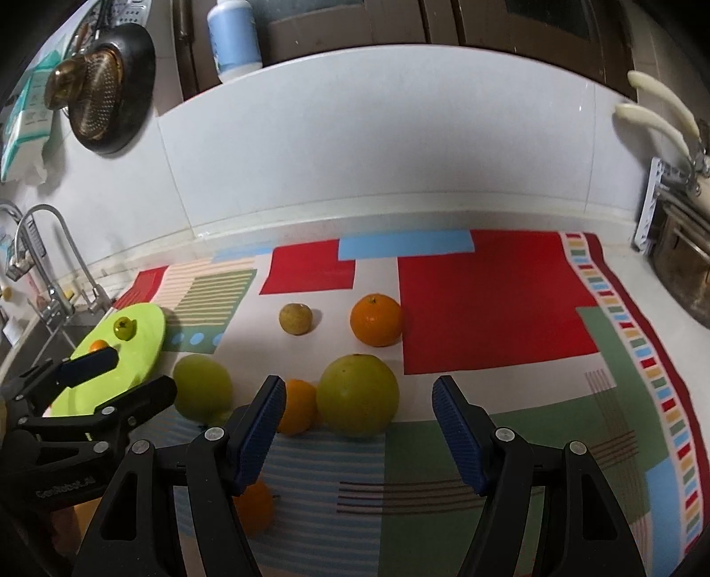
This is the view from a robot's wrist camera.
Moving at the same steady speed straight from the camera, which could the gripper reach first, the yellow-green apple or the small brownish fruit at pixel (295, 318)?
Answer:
the yellow-green apple
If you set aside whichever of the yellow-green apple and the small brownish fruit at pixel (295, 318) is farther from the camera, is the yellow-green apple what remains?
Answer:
yes
